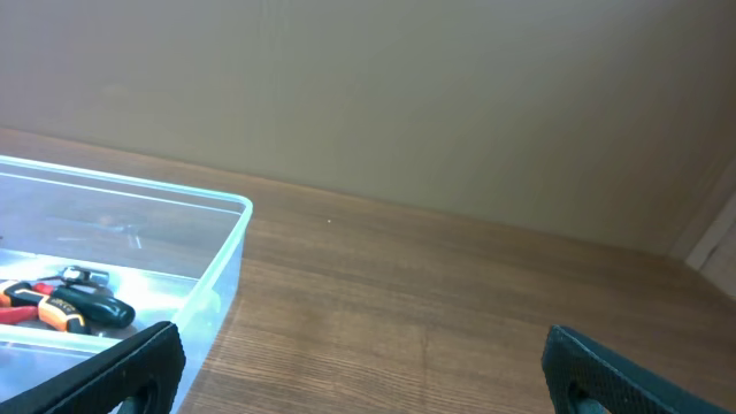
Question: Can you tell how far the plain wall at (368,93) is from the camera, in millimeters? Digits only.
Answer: 565

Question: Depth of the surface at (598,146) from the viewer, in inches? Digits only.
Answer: 22.4

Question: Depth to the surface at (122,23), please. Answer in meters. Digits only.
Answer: 0.551

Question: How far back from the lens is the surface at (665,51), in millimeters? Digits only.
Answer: 510

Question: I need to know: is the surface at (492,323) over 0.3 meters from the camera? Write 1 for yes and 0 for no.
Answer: 1

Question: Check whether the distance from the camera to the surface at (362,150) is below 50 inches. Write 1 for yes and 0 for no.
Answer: 1

